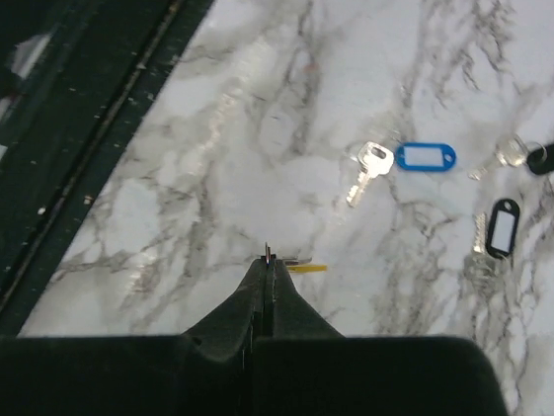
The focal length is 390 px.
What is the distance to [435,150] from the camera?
29.9 centimetres

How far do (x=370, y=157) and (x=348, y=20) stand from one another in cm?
11.3

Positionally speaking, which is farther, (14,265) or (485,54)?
(485,54)

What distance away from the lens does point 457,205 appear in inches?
11.71

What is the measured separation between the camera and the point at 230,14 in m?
0.307

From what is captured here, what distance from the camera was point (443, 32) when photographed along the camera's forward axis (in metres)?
0.312

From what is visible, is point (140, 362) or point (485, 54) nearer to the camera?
point (140, 362)

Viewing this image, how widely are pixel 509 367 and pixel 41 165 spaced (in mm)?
384

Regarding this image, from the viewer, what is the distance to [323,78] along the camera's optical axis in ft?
0.999

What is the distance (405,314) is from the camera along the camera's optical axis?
28.7 cm

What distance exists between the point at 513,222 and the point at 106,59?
13.33 inches

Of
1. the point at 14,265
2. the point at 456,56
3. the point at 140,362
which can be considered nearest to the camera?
the point at 140,362

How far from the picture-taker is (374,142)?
0.985 ft

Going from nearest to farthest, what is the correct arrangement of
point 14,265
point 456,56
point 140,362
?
point 140,362 < point 14,265 < point 456,56

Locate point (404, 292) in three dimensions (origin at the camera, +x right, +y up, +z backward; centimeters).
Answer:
(9.6, -6.4, -28.9)

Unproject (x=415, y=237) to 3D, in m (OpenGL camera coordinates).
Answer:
(0.106, -0.023, -0.294)

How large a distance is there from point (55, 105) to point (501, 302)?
371 millimetres

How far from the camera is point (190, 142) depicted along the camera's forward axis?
11.62 inches

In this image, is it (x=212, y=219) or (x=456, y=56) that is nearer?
(x=212, y=219)

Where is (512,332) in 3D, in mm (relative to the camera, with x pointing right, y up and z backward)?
(181, -95, -289)

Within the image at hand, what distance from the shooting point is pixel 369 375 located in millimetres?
31

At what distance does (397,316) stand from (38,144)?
0.298 m

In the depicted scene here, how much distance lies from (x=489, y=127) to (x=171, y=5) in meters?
0.270
